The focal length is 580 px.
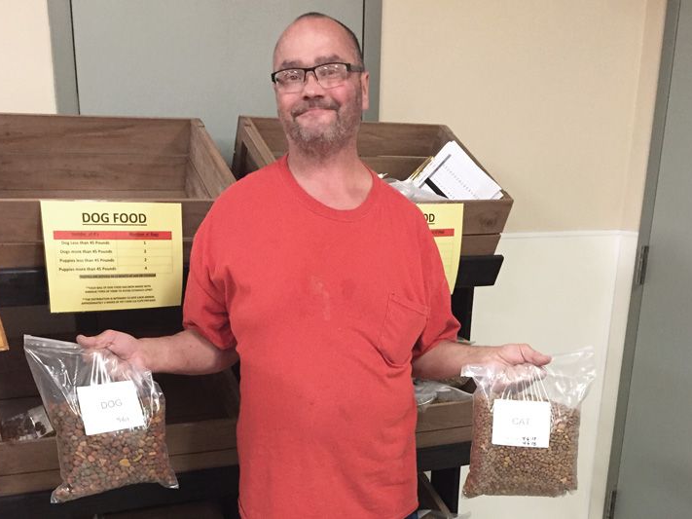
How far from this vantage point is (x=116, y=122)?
1341 mm

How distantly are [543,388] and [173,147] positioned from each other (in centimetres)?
100

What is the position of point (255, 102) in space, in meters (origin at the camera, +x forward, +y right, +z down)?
(1.64, -0.25, -0.44)

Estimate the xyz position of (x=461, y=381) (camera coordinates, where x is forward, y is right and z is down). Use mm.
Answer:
(1423, 282, 296)

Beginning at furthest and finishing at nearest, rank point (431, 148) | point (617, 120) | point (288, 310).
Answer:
point (617, 120) > point (431, 148) > point (288, 310)

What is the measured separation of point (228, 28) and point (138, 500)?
1.18m

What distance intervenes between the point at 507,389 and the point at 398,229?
1.21 feet

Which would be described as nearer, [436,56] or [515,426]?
[515,426]

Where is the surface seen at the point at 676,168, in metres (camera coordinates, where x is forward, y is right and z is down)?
(1.89, 1.07, -0.29)

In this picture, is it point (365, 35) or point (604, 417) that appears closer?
point (365, 35)

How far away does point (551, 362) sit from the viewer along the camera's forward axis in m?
1.17

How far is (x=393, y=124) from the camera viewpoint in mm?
1519

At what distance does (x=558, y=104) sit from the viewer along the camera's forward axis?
1.93m

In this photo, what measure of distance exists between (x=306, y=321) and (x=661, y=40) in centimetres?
165

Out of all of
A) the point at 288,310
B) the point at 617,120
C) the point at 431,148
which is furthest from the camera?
the point at 617,120

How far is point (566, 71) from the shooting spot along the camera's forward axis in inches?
75.2

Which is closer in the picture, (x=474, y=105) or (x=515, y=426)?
(x=515, y=426)

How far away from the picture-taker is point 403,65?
69.0 inches

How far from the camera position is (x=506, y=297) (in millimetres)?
2018

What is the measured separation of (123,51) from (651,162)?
1682 mm

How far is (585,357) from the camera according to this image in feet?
3.82

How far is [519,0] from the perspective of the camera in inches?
71.3

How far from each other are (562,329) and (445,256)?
107 cm
